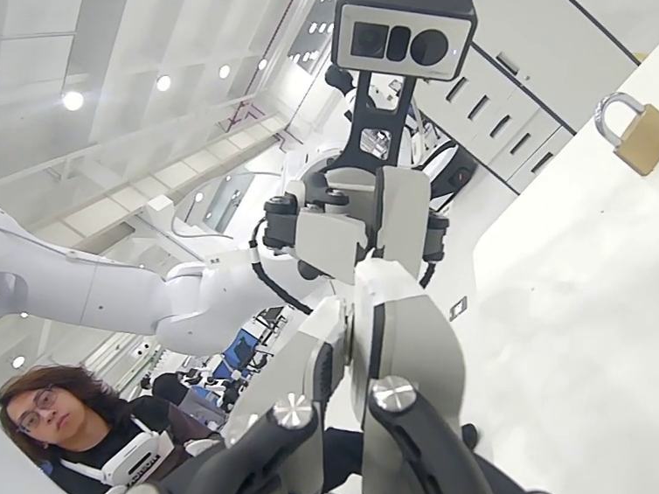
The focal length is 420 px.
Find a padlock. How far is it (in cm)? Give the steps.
Location: (649, 133)
Edges: (614, 150), (652, 105)
Size in the image = √((652 − 614)² + (150 − 105)²) = 59 px
Physical size ≈ 4.2 cm
Depth = focal length × physical size / size in the image = 420 × 4.2 / 59 = 29.9 cm
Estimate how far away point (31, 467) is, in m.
0.380
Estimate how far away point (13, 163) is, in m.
3.716
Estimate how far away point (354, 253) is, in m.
0.202
